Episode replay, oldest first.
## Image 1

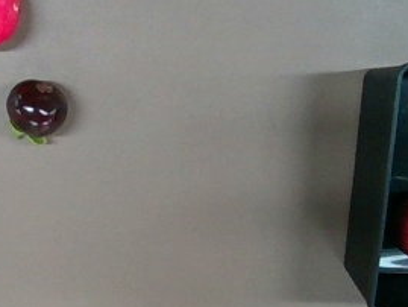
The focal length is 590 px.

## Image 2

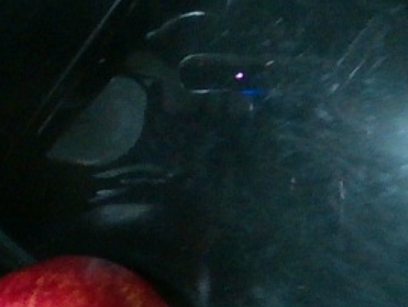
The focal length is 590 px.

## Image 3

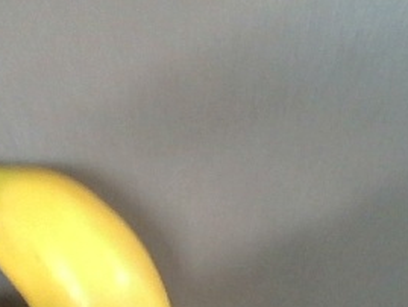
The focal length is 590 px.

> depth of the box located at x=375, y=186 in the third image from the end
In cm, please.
~58.7cm
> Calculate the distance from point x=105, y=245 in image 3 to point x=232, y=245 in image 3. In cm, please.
~5.0cm
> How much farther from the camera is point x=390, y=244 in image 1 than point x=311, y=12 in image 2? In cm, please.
48.5cm
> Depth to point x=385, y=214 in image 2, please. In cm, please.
~20.1cm
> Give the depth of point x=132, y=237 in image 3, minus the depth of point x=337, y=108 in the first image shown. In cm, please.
-47.1cm
